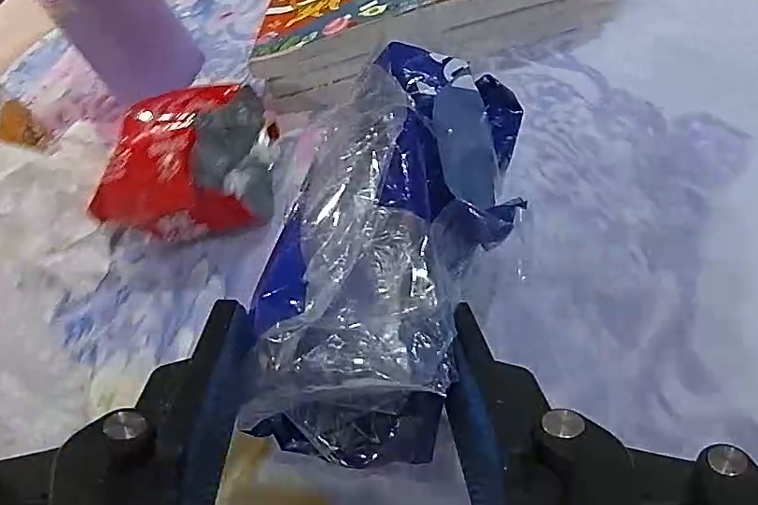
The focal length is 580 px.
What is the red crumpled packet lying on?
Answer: It is lying on a surface with a soft blue, white and purple pattern.
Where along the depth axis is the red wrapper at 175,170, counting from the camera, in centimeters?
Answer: 20.1 centimetres.
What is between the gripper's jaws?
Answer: A crumpled clear and dark blue plastic wrapper is between the jaws.
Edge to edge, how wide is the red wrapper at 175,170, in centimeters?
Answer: The red wrapper at 175,170: about 6.4 centimetres.
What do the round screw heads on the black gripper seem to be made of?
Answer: Silvery metal
